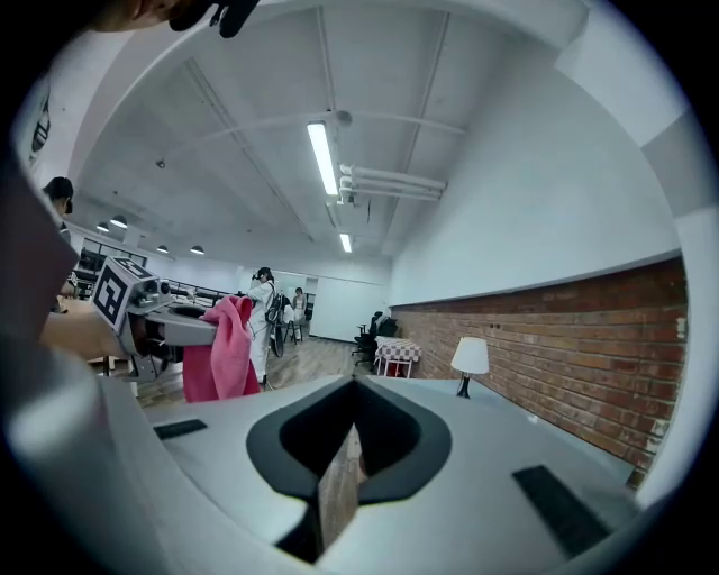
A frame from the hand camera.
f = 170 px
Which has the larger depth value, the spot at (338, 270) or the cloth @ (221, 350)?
The spot at (338, 270)

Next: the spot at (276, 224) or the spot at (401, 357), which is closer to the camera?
The spot at (401, 357)

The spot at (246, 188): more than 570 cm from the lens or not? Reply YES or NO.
NO

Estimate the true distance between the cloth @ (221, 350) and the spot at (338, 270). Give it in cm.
530 cm

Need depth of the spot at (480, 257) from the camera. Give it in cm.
108 cm

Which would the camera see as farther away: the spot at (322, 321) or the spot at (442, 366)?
The spot at (322, 321)

